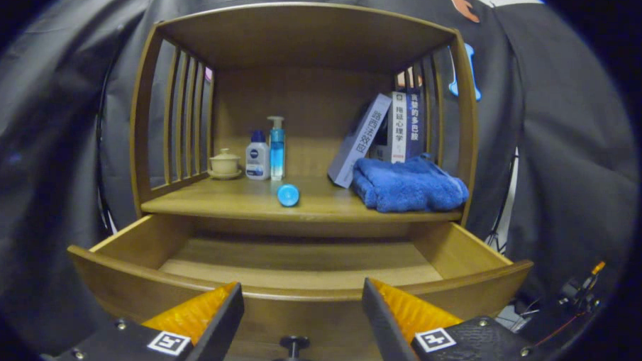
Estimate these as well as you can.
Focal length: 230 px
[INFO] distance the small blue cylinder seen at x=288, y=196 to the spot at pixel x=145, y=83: 33cm.
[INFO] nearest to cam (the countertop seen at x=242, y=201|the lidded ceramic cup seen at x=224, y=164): The countertop.
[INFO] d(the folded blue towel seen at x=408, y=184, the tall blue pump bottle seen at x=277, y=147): 37cm.
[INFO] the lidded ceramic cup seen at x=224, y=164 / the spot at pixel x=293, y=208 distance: 30cm.
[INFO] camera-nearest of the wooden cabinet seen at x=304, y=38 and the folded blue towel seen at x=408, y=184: The folded blue towel.
